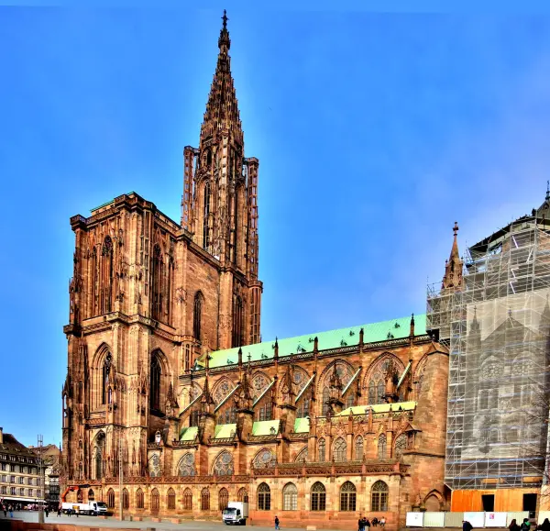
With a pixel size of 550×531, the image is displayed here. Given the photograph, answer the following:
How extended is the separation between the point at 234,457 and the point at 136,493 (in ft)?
37.4

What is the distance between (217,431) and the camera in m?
66.9

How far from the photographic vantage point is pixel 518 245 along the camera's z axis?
155ft

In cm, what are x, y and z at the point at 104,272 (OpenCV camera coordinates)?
(-1874, 81, 7669)

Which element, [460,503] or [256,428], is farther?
[256,428]

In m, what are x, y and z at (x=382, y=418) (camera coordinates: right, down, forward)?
(7.86, 11.17, 50.78)

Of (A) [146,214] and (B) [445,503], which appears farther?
(A) [146,214]

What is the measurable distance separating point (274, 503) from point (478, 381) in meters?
16.9

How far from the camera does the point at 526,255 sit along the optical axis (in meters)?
45.7

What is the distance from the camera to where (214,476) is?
58531mm

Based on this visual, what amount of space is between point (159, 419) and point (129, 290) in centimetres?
1407

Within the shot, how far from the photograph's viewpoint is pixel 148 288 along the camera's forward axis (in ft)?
242

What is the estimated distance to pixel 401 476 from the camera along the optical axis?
4438cm

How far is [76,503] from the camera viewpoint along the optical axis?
64938mm

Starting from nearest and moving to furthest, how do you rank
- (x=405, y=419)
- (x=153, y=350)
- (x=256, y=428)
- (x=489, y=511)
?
1. (x=489, y=511)
2. (x=405, y=419)
3. (x=256, y=428)
4. (x=153, y=350)

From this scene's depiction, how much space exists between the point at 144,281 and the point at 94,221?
10620 millimetres

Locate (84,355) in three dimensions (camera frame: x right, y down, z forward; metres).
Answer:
(-20.14, 9.51, 73.69)

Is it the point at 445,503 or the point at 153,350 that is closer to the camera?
the point at 445,503

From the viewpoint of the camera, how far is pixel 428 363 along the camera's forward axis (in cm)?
5009

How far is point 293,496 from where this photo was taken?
4928 cm

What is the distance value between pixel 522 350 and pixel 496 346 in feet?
6.51

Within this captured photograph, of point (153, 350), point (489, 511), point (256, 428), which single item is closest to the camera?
point (489, 511)

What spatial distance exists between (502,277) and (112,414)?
40.3 m
